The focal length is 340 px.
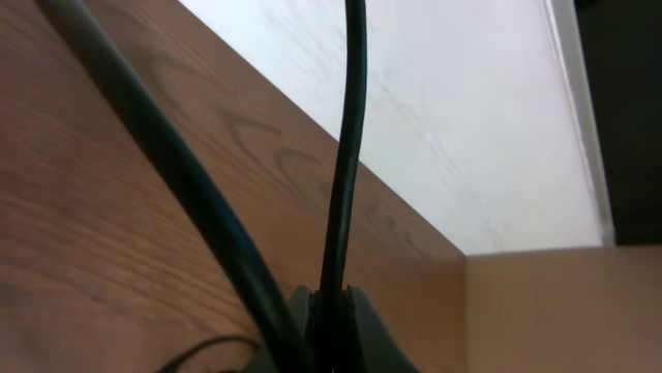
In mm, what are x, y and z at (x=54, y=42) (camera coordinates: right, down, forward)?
(-255, -130, 303)

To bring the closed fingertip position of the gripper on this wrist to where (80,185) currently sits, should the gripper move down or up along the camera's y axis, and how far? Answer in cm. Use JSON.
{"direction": "up", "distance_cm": 3.4}

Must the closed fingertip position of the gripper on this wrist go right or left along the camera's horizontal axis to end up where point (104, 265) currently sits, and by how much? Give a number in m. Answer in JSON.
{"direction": "left", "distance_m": 0.206}

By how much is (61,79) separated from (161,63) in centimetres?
10.4

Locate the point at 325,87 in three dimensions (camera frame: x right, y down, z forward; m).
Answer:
(-0.013, -0.150, 0.510)

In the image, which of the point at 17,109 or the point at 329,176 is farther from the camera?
the point at 329,176

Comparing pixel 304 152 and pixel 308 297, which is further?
pixel 304 152

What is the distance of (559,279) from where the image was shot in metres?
0.872

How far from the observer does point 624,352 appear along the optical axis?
0.737m

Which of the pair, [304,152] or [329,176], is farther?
[329,176]

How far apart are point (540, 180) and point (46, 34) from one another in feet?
2.484

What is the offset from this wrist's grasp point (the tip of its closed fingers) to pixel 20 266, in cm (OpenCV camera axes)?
(-24.2, 2.9, 16.2)

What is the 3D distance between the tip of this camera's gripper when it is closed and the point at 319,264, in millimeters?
437

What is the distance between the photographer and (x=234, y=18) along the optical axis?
0.427 meters

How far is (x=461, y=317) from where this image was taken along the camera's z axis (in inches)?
37.44

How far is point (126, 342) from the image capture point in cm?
30.3

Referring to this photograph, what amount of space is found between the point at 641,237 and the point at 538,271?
23.9 centimetres

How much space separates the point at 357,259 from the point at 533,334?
1.923 feet

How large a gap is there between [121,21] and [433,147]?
487 millimetres

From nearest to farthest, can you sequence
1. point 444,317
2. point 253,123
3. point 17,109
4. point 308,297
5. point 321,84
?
point 308,297, point 17,109, point 253,123, point 321,84, point 444,317

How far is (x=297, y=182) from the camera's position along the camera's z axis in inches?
20.51

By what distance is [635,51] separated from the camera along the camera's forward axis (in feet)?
1.312

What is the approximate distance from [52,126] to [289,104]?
31.5cm

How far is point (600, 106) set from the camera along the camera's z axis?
1.562ft

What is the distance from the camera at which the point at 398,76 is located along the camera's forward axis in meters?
0.470

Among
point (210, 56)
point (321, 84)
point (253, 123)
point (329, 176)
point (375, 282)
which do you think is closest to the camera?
point (210, 56)

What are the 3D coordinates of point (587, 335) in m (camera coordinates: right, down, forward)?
(0.601, 0.353, 0.788)
